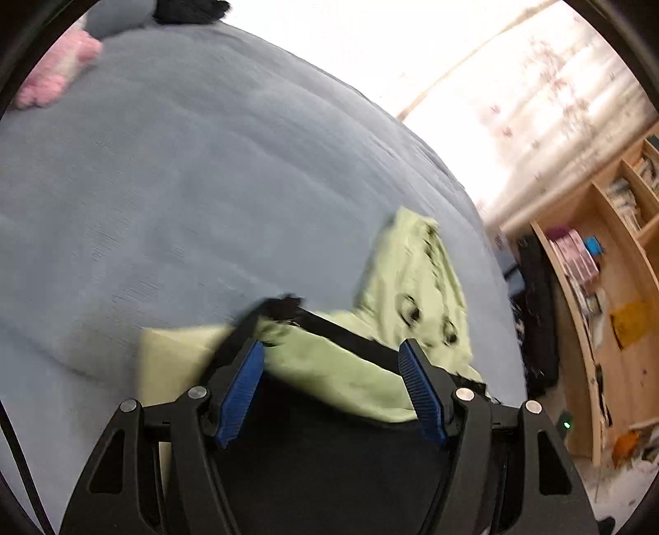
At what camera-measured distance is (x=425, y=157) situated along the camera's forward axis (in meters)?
0.799

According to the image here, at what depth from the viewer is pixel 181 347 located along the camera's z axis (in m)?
0.134

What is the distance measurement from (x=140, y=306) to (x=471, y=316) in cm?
50.6

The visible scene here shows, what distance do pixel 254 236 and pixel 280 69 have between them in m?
0.520

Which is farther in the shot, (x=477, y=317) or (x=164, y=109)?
(x=477, y=317)

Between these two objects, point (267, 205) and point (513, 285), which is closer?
point (267, 205)

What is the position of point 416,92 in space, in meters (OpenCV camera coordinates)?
(0.365, -0.765, 0.792)

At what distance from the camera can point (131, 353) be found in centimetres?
11.5

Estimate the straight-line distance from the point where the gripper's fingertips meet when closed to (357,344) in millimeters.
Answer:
83

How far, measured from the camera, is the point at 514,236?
108.4 centimetres

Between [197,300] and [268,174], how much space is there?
0.168 m

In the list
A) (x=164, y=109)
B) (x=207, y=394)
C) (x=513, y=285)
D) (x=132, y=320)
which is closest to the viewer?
(x=207, y=394)

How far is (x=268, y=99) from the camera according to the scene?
0.342 meters

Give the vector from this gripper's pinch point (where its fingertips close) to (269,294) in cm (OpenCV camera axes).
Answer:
(-4.7, -2.2, 7.1)

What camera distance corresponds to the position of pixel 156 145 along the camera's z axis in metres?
0.184

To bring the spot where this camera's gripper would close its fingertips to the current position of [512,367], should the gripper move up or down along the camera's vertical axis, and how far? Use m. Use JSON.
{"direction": "down", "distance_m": 0.200}

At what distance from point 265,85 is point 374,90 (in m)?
0.685

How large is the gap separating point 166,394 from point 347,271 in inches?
8.08

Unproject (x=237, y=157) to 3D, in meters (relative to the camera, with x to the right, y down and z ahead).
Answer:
(-0.100, -0.135, 0.246)

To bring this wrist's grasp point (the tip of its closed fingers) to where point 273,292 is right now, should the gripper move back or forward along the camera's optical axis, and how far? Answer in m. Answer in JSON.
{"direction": "forward", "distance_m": 0.073}

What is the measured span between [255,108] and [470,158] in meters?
1.086

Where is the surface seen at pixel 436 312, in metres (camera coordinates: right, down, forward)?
(0.147, 0.045, 0.318)

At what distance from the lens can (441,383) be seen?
76mm

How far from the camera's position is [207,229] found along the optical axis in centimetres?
19.1

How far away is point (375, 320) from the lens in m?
0.248

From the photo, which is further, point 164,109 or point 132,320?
point 164,109

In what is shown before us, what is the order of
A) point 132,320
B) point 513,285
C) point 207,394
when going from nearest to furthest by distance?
point 207,394, point 132,320, point 513,285
